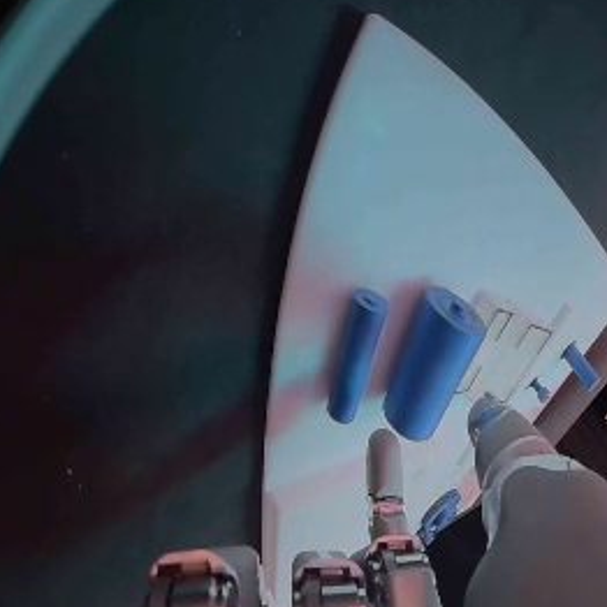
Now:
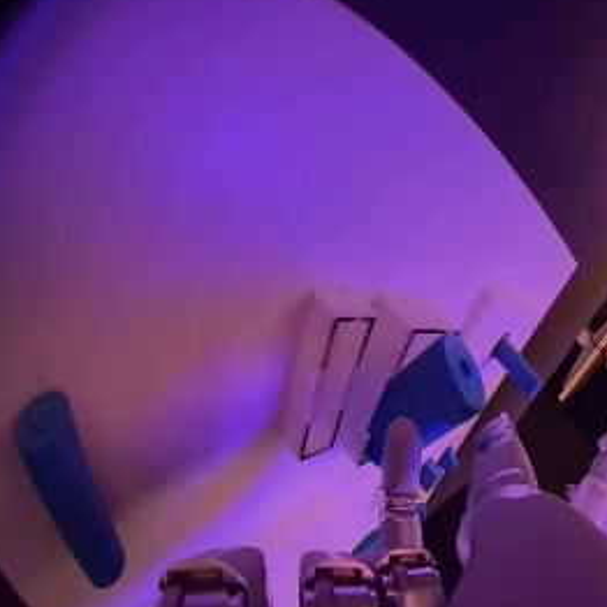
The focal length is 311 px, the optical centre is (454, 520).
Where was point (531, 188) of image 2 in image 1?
[599, 240]
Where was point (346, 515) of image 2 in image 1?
[443, 463]
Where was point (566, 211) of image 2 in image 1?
out of view
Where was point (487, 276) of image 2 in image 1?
[566, 297]
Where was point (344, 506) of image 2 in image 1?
[445, 453]
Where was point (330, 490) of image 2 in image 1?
[443, 433]
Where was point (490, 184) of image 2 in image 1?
[576, 239]
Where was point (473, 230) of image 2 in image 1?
[563, 267]
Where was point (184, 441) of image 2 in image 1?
[397, 355]
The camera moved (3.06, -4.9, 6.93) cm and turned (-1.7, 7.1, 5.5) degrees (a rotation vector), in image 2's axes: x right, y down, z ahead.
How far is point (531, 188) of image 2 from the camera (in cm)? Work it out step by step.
Same point in image 1: (599, 240)
Lens distortion: too large to triangulate
Depth ≈ 12.3 cm
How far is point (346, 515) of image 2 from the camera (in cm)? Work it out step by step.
Same point in image 1: (443, 463)
Lens distortion: too large to triangulate
Depth ≈ 23.4 cm
